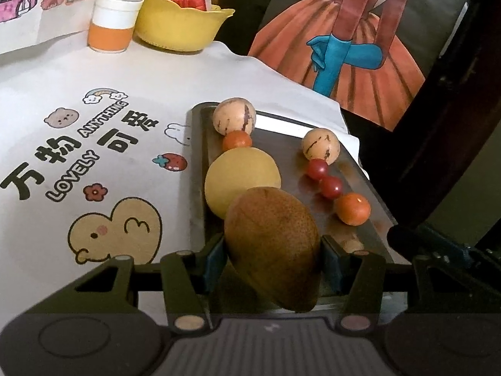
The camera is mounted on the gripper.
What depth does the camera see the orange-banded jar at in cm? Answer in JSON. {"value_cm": 32.4}
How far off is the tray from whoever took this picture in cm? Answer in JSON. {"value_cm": 18.6}
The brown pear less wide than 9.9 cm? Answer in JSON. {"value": true}
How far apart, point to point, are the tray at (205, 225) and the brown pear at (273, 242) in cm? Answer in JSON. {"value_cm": 7.4}
